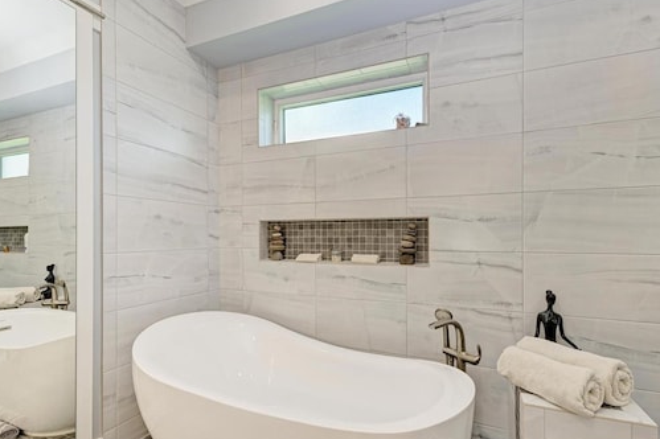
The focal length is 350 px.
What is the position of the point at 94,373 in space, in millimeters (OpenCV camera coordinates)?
(-1176, 779, 1808)

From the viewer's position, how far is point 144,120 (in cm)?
211

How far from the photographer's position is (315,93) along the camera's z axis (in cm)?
247

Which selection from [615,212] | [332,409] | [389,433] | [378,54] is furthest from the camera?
[378,54]

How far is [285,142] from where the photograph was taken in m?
2.60

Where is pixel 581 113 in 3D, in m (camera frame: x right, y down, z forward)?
(1.19, -0.50, 1.58)

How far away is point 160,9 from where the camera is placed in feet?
7.21

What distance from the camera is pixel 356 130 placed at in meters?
2.33

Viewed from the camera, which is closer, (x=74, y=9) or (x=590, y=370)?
(x=590, y=370)

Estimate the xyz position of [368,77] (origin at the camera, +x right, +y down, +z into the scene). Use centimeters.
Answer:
(26, -91, 227)

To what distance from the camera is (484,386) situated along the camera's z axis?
1712 mm

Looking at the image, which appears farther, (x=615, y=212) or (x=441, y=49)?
(x=441, y=49)

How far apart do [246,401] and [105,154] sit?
146 cm

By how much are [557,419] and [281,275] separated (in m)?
1.68

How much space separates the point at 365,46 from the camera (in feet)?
7.00

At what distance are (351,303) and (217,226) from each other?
3.80 feet

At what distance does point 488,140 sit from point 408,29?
2.66ft

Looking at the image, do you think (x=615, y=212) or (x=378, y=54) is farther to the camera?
(x=378, y=54)

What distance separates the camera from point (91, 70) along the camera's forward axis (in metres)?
1.83

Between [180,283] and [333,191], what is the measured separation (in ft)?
3.75

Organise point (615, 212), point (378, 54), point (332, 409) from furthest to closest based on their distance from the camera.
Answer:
point (378, 54)
point (332, 409)
point (615, 212)

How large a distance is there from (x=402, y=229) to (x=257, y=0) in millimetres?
1579

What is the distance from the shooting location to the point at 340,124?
7.85ft
